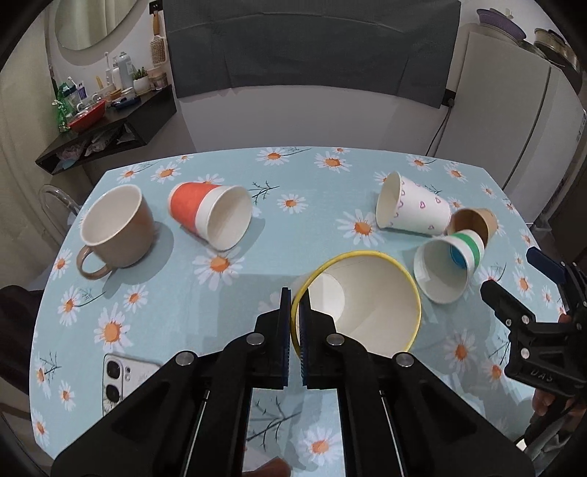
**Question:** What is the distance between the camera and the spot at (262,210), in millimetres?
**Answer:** Approximately 299 mm.

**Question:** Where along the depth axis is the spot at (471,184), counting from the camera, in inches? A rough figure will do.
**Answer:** Approximately 15 in.

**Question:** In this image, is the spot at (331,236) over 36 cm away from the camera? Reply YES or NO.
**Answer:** NO.

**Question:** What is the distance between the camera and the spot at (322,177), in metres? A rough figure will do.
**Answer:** Approximately 0.35 m.

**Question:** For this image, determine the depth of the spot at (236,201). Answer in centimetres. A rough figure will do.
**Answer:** Approximately 25 cm.

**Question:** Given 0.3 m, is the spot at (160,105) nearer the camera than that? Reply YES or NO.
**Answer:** NO.

